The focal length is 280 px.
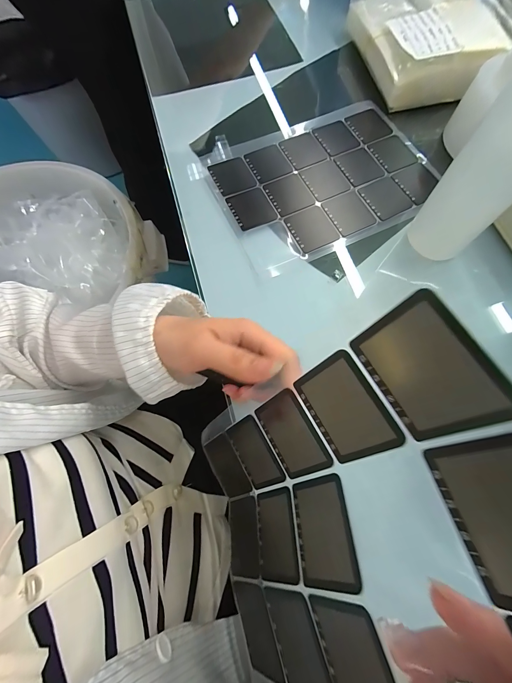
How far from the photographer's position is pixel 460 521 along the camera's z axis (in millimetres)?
115

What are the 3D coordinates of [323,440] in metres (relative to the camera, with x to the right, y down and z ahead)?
(0.042, 0.062, 0.175)

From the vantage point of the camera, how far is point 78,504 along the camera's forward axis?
0.739 feet

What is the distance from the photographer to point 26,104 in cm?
106.5

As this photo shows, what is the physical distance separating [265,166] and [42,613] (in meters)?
0.47

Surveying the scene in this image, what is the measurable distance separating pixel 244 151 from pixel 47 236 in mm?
523

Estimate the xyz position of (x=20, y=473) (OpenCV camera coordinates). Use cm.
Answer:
(-16.7, 9.4, 20.5)

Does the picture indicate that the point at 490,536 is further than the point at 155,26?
No

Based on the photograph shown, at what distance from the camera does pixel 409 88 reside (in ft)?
1.18

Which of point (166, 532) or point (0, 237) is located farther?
point (0, 237)

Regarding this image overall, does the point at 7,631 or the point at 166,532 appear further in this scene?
the point at 166,532

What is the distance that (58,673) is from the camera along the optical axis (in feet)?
0.54

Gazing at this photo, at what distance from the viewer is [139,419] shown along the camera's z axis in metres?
0.39

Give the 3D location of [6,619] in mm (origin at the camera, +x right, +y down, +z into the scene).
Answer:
(-143, 160, 168)

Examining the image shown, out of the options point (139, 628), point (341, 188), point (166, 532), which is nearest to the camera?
point (139, 628)

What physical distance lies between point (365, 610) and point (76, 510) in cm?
20.9

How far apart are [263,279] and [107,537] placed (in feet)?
0.90

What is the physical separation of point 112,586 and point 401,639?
0.20 meters

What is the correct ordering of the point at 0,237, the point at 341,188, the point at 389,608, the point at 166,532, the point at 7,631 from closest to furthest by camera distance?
1. the point at 389,608
2. the point at 7,631
3. the point at 166,532
4. the point at 341,188
5. the point at 0,237

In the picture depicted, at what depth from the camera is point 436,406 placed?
0.385 ft

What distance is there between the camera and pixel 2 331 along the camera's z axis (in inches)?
10.17

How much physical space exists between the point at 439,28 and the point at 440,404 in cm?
52.1

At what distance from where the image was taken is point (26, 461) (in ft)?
0.69
